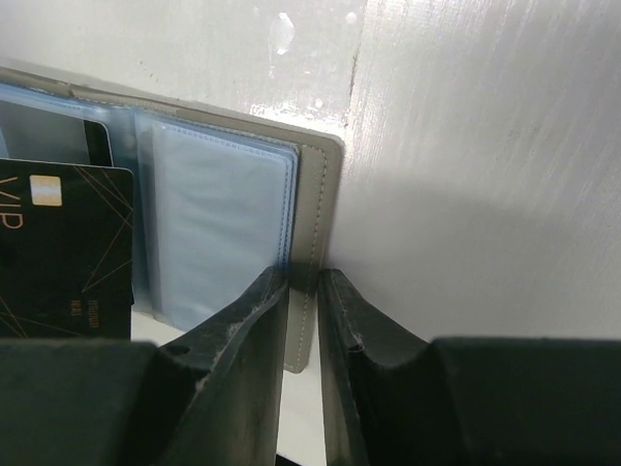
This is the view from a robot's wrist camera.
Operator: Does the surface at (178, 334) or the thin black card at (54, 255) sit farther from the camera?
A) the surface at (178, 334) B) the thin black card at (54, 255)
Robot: A)
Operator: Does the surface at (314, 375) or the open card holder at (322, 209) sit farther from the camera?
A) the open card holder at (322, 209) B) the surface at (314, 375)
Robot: B)
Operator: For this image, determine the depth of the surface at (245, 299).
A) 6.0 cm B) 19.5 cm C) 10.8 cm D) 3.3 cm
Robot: C)
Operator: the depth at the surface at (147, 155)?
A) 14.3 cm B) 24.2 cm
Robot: A)
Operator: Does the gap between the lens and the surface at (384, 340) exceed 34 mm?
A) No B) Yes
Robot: B)
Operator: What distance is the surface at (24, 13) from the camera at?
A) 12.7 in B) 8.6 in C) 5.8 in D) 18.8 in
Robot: C)
